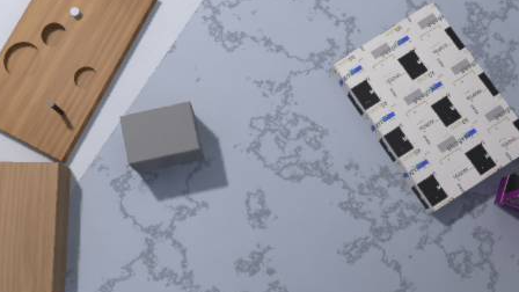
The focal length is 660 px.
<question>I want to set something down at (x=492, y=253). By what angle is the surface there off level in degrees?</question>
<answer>About 0°.</answer>
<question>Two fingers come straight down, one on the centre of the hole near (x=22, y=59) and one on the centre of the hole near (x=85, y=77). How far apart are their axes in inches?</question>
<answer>About 2.8 in.</answer>
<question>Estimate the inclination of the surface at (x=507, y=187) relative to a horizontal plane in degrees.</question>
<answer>About 90°.</answer>
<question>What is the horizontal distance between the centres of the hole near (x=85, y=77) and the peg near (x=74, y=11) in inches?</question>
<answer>About 2.8 in.</answer>
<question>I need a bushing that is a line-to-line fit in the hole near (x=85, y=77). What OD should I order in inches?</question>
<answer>About 1.0 in.</answer>
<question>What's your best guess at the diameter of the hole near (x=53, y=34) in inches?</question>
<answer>About 1.0 in.</answer>
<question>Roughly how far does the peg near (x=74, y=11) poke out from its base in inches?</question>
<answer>About 0.3 in.</answer>
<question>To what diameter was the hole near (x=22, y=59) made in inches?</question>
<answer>About 1.5 in.</answer>
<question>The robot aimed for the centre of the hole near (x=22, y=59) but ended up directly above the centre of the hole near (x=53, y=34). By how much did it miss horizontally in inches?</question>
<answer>About 1.6 in.</answer>
